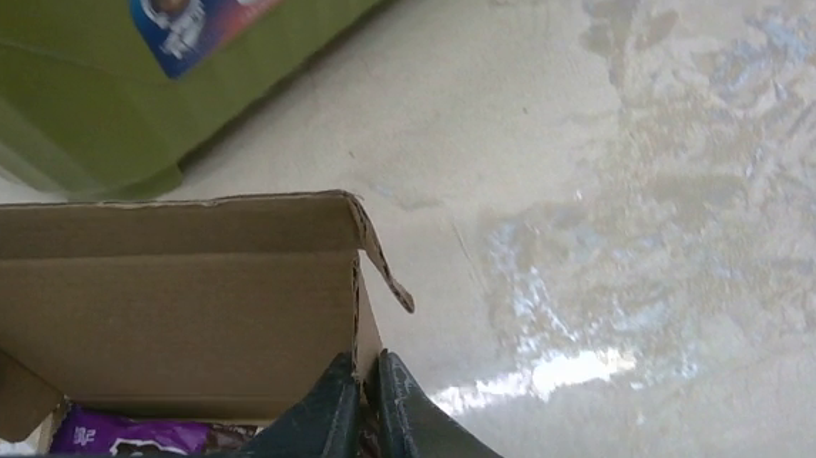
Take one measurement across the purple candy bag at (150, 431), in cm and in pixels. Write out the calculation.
Physical size ~ 5.2 cm
Endpoints: (59, 429), (207, 433)
Size in the image = sqrt((207 - 59)**2 + (433 - 429)**2) = 148 px
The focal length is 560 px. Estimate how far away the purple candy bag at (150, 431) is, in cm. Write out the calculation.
Depth = focal length * physical size / size in the image = 560 * 5.2 / 148 = 19.7 cm
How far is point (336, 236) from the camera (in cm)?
12.1
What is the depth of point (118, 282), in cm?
14.0
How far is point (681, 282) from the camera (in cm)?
22.3
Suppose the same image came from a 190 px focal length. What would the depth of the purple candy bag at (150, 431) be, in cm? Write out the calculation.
Depth = focal length * physical size / size in the image = 190 * 5.2 / 148 = 6.7 cm
